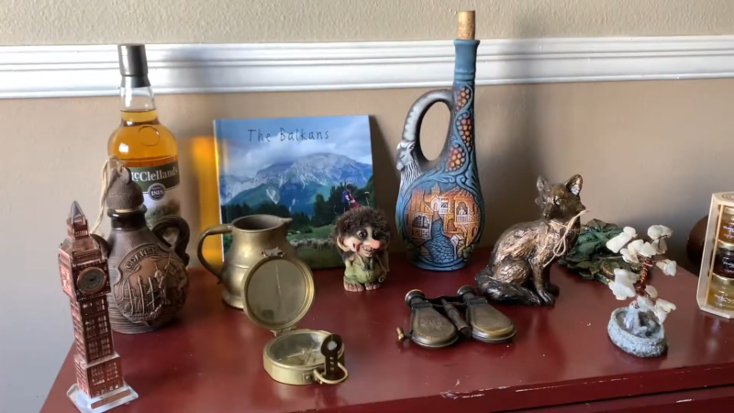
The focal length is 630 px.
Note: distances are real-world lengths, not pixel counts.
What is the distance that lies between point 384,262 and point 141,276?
330mm

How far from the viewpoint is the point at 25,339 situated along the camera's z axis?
3.23ft

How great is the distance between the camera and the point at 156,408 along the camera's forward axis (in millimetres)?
632

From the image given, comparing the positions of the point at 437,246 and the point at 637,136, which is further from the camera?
the point at 637,136

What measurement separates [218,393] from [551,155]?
69 cm

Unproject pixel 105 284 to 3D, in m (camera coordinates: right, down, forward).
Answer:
(-0.27, 0.08, 0.64)

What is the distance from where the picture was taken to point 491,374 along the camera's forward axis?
2.23 ft

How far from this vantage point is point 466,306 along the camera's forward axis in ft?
2.64

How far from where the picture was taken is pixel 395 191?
104 cm

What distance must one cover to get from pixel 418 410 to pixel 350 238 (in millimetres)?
268

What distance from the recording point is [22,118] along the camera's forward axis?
902 millimetres

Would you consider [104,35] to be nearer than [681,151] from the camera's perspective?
Yes

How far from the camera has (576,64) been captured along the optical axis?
3.38 feet

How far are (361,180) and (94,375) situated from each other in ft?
1.62

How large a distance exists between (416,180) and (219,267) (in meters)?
0.33

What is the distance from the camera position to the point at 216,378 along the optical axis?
68 cm

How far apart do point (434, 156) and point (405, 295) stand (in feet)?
0.89

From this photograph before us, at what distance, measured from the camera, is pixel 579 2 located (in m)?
1.01

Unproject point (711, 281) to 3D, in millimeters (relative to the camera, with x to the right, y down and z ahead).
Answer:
(454, 99, 829)

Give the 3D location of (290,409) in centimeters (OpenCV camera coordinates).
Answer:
(-8, 20, 63)
